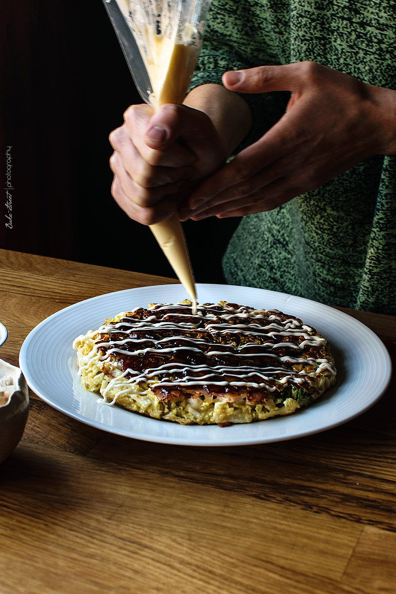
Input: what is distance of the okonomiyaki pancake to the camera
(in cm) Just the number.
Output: 60.0
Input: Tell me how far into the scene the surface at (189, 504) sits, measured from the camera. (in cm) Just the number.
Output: 50.8
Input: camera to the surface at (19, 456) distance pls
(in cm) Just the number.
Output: 53.9
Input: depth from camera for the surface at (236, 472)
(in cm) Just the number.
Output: 53.5
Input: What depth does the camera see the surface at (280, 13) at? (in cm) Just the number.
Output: 82.7
